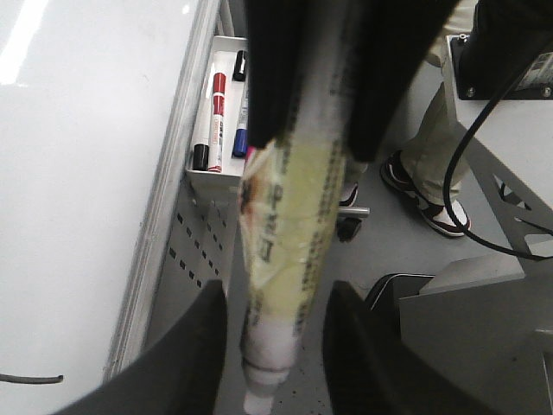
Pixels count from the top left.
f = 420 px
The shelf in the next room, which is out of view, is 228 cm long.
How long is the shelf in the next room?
228 cm

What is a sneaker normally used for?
It is worn on the foot to protect it while walking or running.

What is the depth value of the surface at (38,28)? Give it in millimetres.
It's 250 mm away.

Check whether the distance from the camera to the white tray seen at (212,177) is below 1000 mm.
yes

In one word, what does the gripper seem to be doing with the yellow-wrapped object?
Holding

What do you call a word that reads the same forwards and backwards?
A palindrome

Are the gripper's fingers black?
Yes, they are black.

